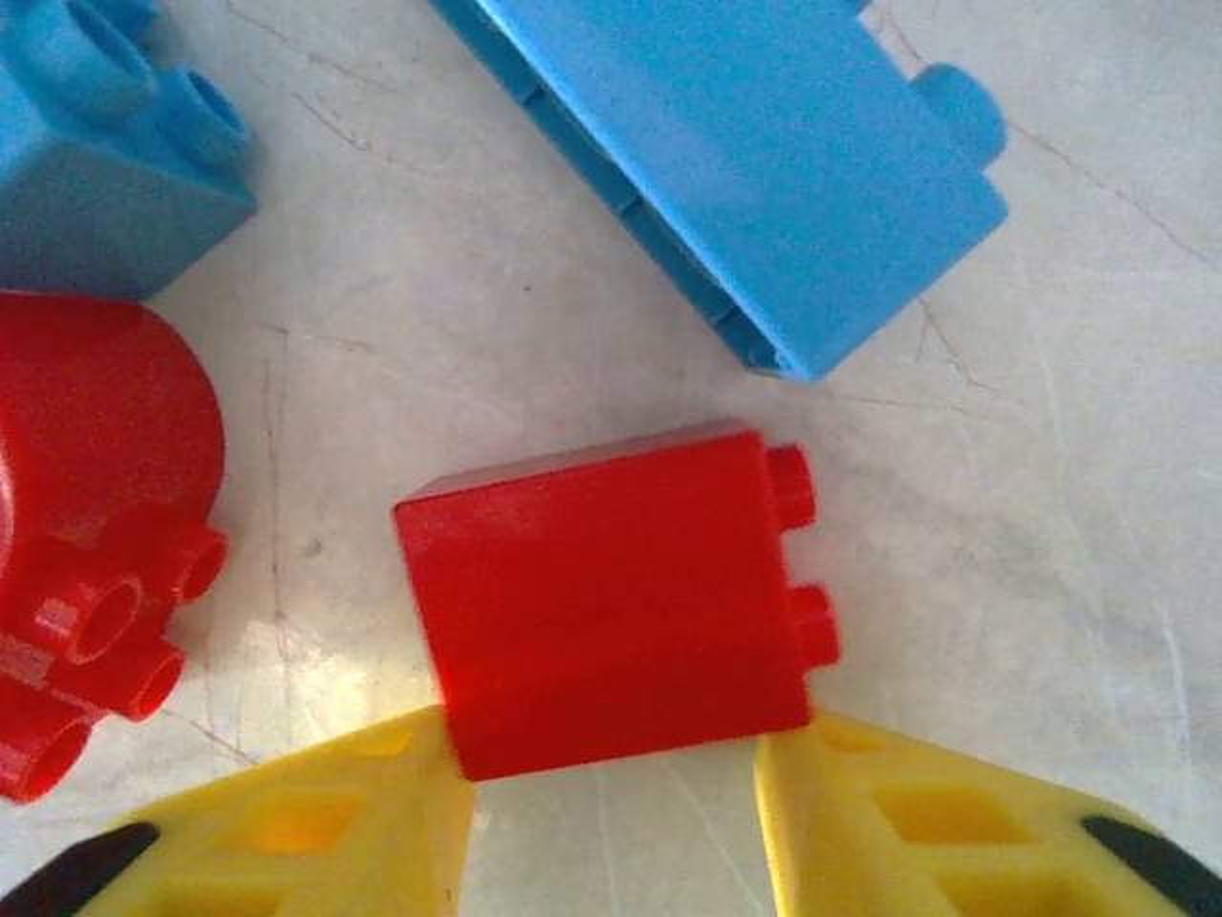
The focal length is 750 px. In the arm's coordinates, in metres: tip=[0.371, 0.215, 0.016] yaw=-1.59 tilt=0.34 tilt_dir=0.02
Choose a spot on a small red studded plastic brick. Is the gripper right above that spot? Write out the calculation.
Small red studded plastic brick: pixel (602, 595)
Where the gripper would land: (614, 735)
Error right in the image ~ 0.000 m
Error up in the image ~ 0.024 m
Image right, in the arm's axes = (cos(yaw), sin(yaw)) = (cos(-1.59), sin(-1.59)) = (-0.019, -1.000)
Image up, in the arm's axes = (-sin(yaw), cos(yaw)) = (1.000, -0.019)
Move = error right * image right + error up * image up = 0.000 * (-0.019, -1.000) + 0.024 * (1.000, -0.019) = (0.024, 0.000) m
Goal = tip + move = (0.371, 0.215) + (0.024, 0.000) = (0.395, 0.215) m
Length of the move = sqrt(0.024**2 + 0.000**2) = 0.024 m
Lined up (within 0.02 m)? 0.024 >= 0.02, so no
